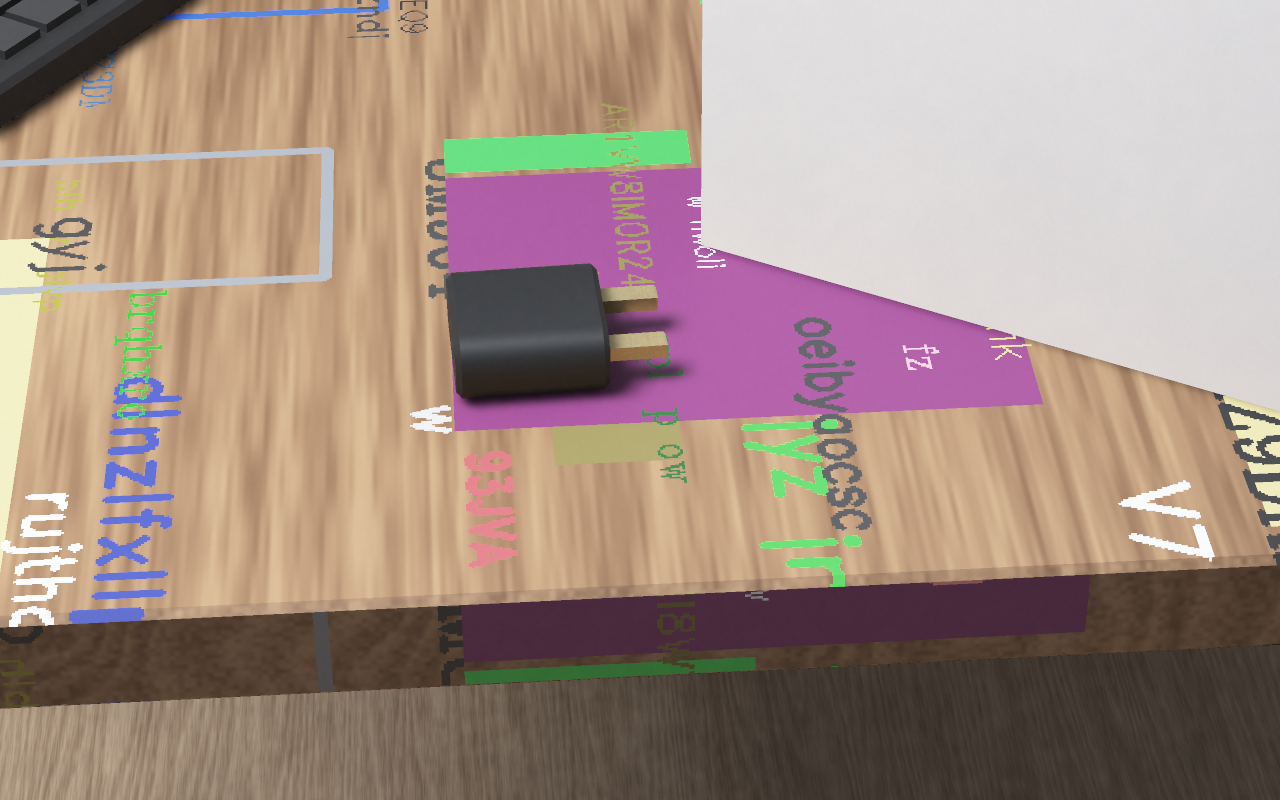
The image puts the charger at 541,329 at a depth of 82 cm.
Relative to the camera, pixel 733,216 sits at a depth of 87 cm.
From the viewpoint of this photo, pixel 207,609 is 76 cm away.
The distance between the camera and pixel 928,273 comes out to 85 cm.
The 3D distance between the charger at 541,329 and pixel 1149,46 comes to 17 cm.
